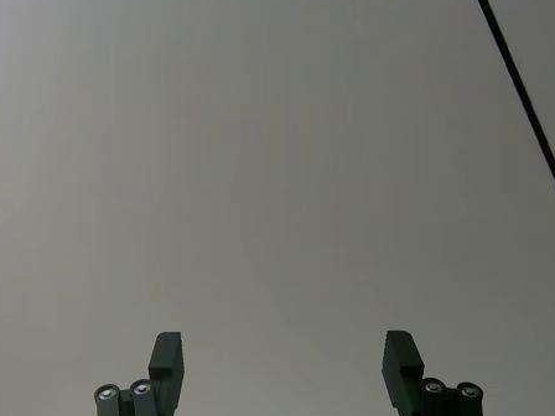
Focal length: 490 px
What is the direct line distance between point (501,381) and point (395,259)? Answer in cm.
11.9 cm
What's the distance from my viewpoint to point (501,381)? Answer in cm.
35.2 cm
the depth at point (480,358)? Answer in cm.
35.2 cm
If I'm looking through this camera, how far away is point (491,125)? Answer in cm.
29.7 cm
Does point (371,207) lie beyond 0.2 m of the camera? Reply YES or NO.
YES
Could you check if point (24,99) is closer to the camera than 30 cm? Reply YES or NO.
NO
